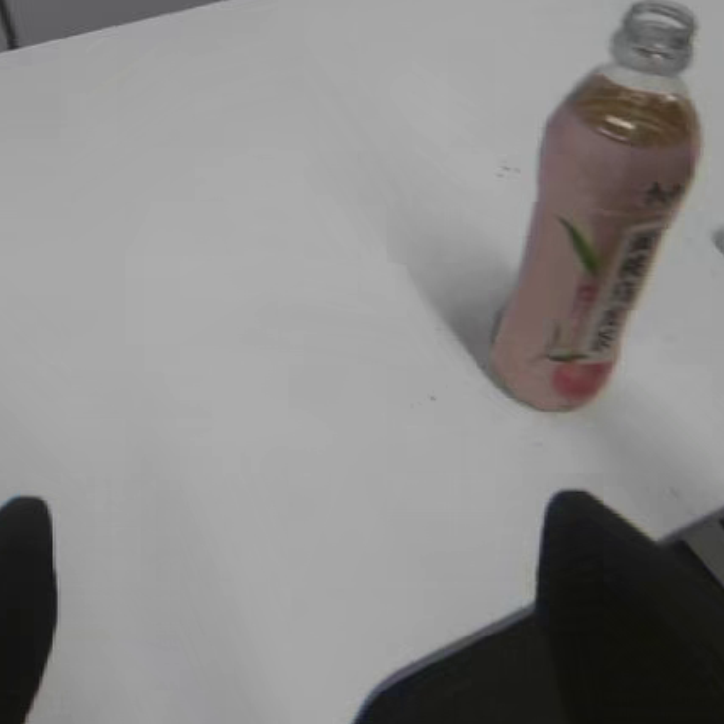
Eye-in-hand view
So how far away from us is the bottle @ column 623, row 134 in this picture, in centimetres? 32 cm
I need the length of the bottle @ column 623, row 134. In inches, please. 8 in
